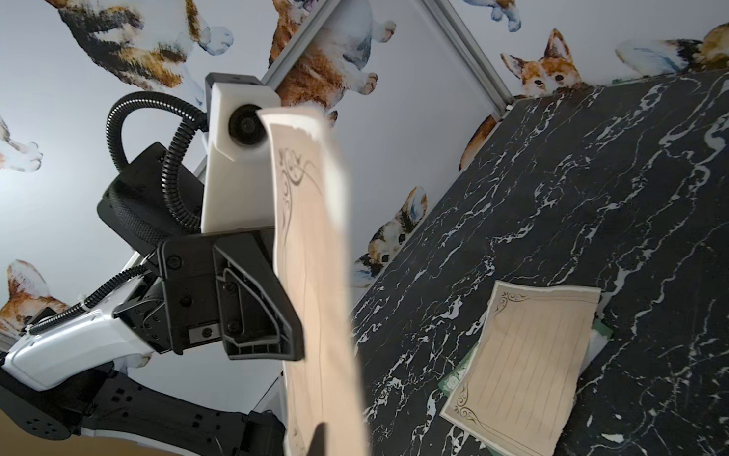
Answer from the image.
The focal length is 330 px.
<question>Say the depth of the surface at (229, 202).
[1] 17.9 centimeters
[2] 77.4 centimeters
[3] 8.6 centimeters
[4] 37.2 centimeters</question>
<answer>1</answer>
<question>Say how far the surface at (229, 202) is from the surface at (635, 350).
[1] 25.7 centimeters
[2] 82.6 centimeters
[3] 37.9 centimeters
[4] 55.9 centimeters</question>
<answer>3</answer>
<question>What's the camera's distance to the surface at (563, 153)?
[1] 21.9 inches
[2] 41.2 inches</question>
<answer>1</answer>
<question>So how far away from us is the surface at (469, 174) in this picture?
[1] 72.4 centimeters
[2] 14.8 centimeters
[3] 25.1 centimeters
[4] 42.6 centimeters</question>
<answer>1</answer>
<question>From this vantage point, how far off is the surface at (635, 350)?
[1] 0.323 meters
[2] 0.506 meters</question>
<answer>1</answer>
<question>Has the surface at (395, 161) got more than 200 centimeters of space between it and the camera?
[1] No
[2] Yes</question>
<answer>1</answer>
